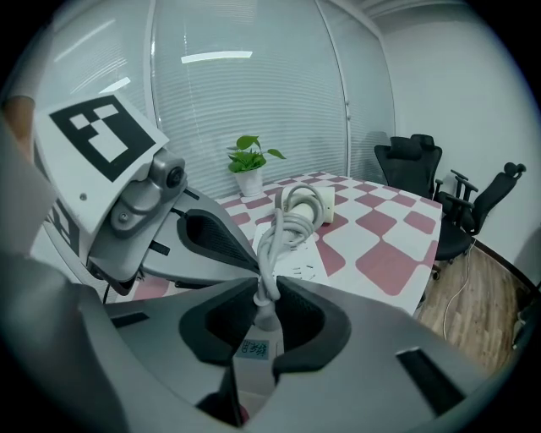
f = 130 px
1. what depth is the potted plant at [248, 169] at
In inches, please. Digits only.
15.9
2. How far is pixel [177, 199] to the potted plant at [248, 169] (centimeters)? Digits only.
33.7
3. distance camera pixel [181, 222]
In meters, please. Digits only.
0.087
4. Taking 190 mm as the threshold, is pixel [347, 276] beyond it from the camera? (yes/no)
No.
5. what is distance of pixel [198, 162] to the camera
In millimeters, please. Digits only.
488
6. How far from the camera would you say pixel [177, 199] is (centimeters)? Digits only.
9.6
